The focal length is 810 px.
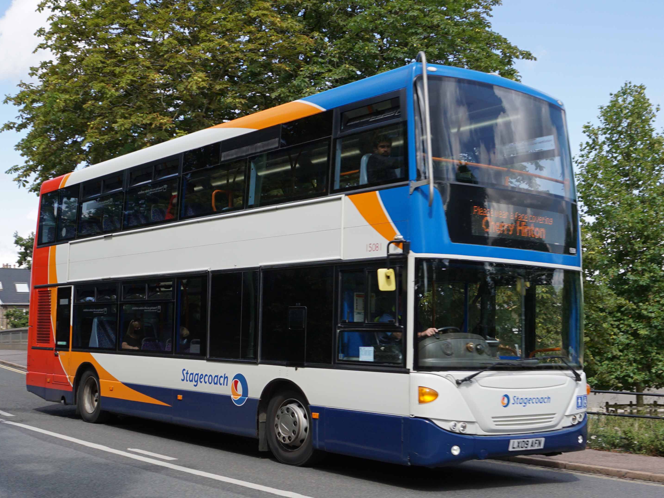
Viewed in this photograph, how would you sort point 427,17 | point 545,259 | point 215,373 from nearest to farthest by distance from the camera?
1. point 545,259
2. point 215,373
3. point 427,17

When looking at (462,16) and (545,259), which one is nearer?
(545,259)

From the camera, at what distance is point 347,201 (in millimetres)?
9404

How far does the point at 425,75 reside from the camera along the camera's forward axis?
865 cm

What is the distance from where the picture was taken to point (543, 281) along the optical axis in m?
9.14

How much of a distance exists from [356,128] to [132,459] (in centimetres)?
501

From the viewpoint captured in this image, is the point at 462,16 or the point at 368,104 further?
the point at 462,16

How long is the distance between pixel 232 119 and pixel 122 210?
36.5 ft

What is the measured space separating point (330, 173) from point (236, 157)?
7.41ft

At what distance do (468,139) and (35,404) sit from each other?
13.5 m

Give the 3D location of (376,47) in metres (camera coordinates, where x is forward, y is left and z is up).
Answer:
(22.29, -1.23, 5.52)

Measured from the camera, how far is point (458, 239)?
334 inches

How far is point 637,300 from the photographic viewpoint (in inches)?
971

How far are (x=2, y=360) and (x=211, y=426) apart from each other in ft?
93.9

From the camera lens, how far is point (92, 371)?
1493cm

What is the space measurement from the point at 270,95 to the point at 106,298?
32.1 ft

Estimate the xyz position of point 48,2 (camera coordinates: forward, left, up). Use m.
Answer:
(25.04, 8.69, 7.54)

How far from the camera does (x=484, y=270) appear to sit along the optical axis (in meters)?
8.59

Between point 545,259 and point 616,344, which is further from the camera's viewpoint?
point 616,344

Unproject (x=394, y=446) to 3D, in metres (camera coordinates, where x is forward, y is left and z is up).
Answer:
(8.47, -0.65, -2.06)

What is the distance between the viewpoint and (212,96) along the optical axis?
2335cm

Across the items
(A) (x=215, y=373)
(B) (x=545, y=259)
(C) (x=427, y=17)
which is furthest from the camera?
(C) (x=427, y=17)

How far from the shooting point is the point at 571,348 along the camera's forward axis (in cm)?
926
